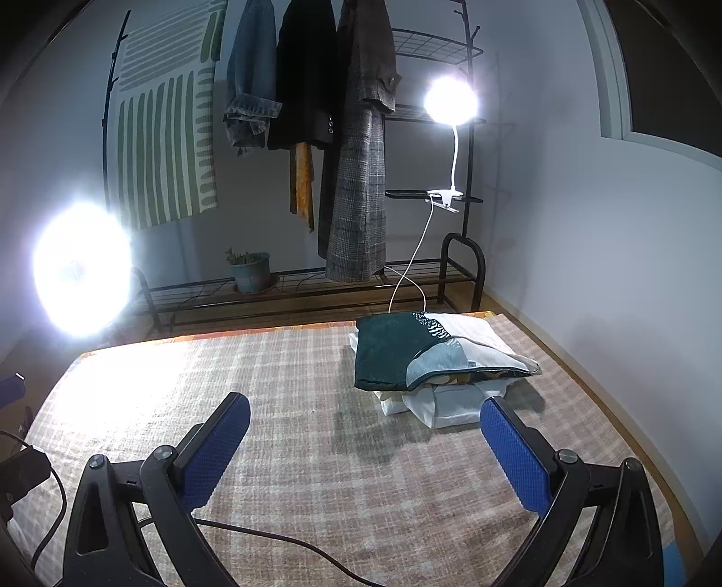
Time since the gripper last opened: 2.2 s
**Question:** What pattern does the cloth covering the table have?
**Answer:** It has a plaid pattern of crossing light and brownish bands.

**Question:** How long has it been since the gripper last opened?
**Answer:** It has been 2.2 seconds since the gripper last opened.

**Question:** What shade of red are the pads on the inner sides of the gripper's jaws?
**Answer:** The pads aren't red; they are blue.

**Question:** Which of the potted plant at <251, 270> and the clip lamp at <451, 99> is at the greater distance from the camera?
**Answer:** the potted plant

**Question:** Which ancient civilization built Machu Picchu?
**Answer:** The Inca

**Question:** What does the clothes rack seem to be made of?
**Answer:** It seems to be made of dark metal tubing and wire.

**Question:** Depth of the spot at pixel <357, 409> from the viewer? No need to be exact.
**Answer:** around 38 cm

